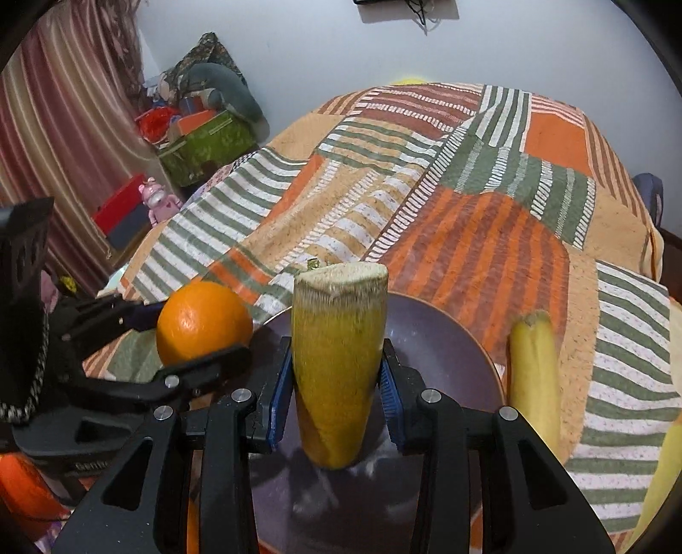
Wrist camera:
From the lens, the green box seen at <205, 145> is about 45.1 inches away.
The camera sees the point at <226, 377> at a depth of 4.6 inches.
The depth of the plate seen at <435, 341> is 6.3 inches.
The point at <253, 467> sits 5.5 inches from the camera.
